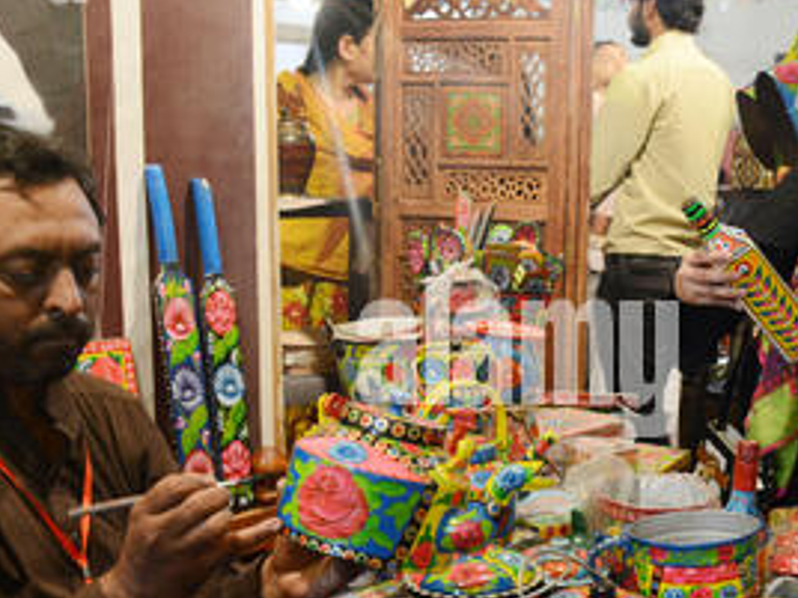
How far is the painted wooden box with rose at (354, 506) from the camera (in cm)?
102.4
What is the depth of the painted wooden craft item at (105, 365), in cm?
243.9
